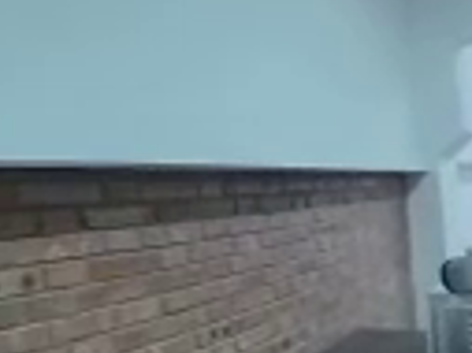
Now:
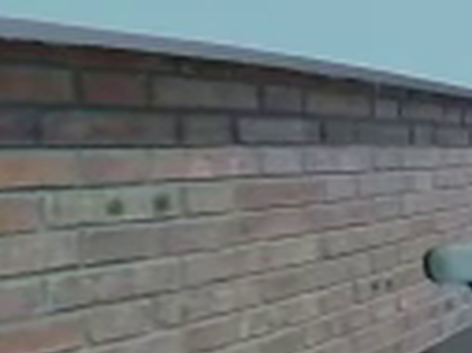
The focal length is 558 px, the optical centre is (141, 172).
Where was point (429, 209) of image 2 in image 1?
[258, 266]
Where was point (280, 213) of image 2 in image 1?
[125, 281]
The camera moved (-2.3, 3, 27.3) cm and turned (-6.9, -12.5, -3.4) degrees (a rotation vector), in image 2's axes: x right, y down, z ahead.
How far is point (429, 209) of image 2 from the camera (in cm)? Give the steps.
In image 1: (258, 266)
Lens distortion: too large to triangulate
Depth by eye ~ 138.0 cm
